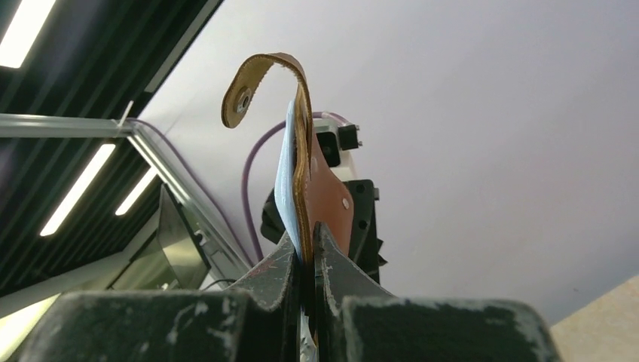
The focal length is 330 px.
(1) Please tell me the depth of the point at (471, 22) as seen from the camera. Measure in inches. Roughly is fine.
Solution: 23 in
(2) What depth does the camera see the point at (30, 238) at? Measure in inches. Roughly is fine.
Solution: 116 in
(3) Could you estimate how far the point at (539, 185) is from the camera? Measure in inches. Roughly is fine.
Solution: 23 in
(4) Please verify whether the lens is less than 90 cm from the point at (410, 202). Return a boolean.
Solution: true
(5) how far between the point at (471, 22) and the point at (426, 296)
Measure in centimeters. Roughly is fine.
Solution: 54 cm
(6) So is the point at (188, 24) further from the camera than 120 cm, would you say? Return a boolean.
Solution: true
